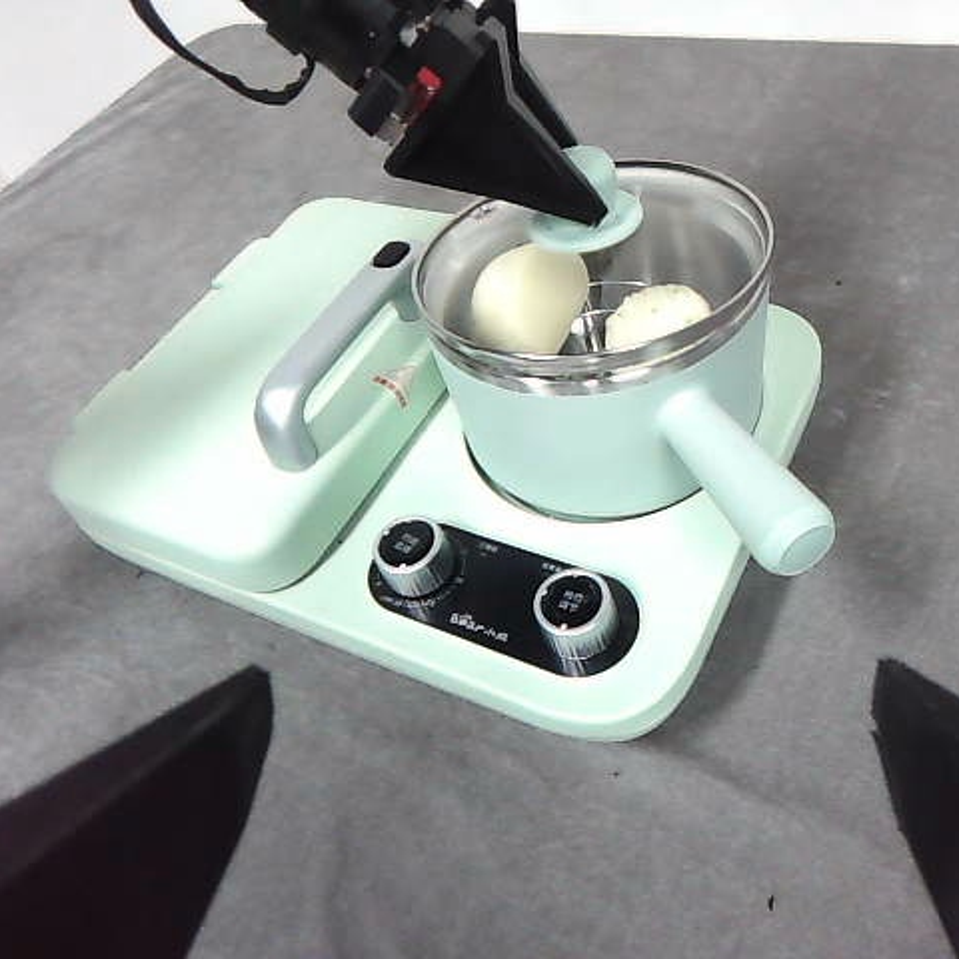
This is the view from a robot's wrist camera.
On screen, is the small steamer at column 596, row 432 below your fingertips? no
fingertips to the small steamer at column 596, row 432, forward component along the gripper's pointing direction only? 0.246 metres
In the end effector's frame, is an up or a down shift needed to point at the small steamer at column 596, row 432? down
